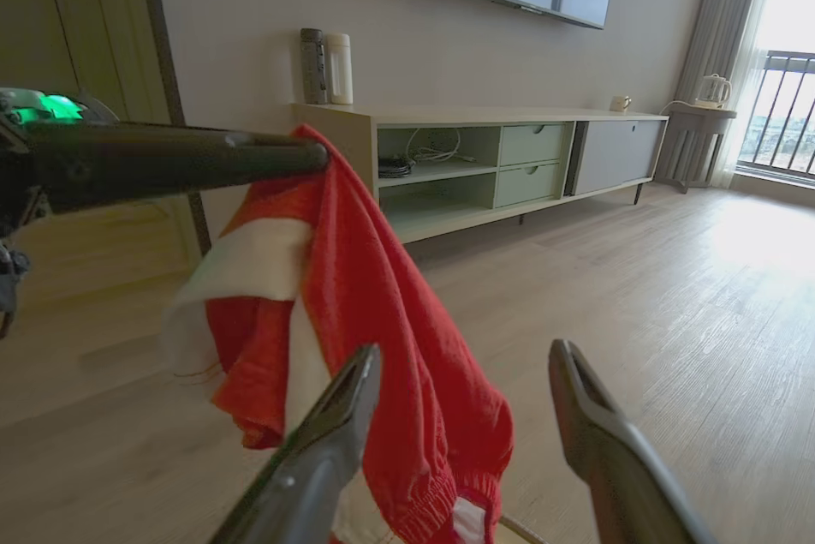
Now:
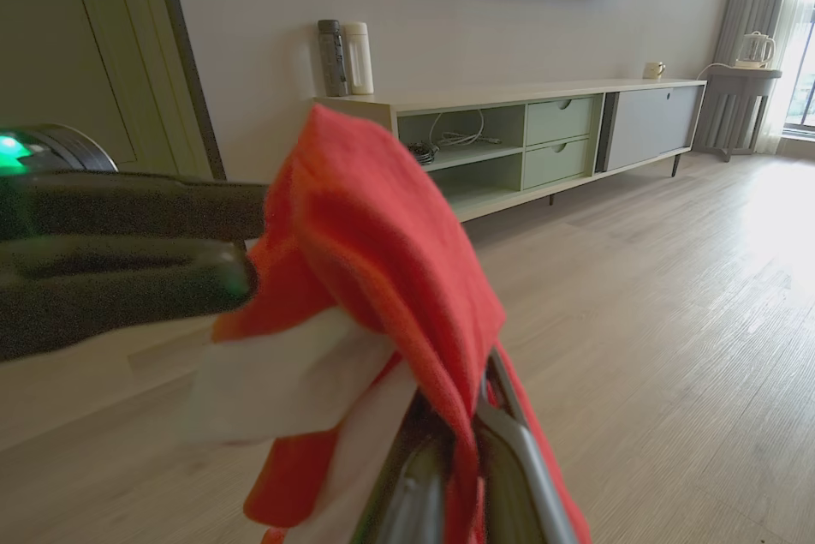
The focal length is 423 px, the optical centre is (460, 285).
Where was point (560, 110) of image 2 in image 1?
[533, 134]
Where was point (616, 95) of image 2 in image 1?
[586, 124]
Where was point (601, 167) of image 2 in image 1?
[569, 191]
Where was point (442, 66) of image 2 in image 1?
[421, 83]
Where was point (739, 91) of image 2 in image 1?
[697, 128]
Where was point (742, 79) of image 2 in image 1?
[701, 117]
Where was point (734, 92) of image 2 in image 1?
[693, 129]
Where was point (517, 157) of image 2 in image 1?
[491, 176]
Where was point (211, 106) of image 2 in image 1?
[186, 104]
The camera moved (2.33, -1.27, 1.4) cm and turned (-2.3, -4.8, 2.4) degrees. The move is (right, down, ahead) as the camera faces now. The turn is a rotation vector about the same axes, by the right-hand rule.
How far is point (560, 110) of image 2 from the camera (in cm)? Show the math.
Same point in image 1: (533, 134)
Lens distortion: small
Corrected for the turn = (533, 134) rotated by (2.3, 4.8, -2.4) degrees = (565, 108)
Parallax in x = 565 − 560 = 5 px, too small to triangulate
Estimated depth ≈ 152.0 cm
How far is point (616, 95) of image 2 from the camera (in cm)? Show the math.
Same point in image 1: (586, 124)
Lens distortion: small
Corrected for the turn = (586, 124) rotated by (2.3, 4.8, -2.4) degrees = (621, 93)
Parallax in x = 621 − 616 = 5 px, too small to triangulate
Estimated depth ≈ 165.1 cm
